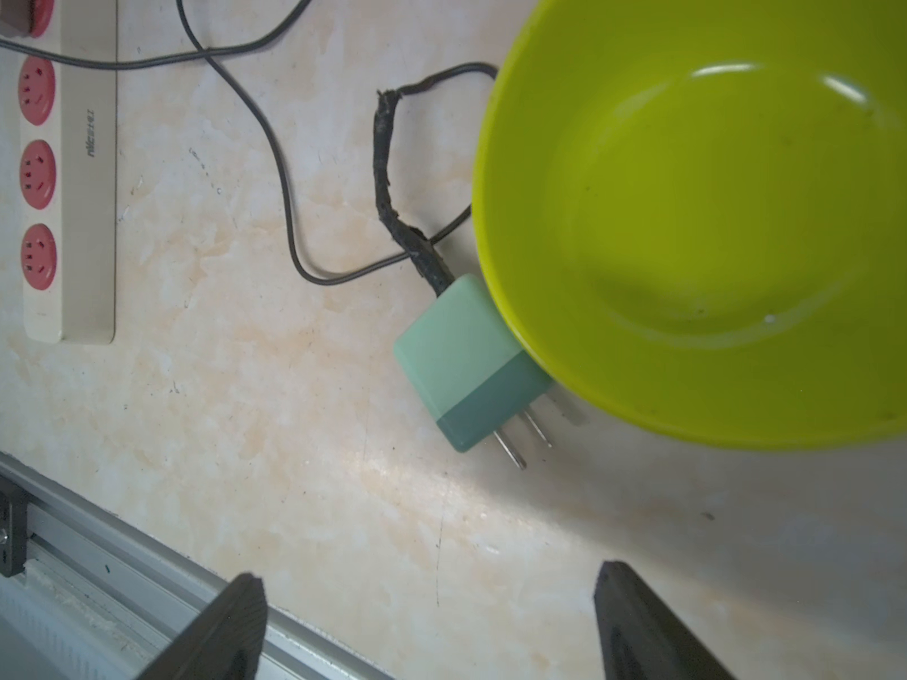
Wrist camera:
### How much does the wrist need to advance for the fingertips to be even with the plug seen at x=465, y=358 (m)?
0.052

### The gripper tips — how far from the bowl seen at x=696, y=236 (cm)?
12.0

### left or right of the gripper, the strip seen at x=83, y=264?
left

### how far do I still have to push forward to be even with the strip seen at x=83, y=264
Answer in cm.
16.8

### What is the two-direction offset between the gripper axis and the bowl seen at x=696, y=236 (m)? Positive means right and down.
[0.083, -0.069]

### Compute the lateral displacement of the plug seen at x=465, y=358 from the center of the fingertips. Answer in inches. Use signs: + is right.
0.7

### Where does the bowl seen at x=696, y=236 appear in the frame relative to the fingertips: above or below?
above

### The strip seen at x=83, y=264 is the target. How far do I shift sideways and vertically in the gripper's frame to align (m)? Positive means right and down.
[-0.201, -0.035]

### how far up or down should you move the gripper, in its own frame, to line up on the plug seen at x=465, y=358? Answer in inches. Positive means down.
-1.3

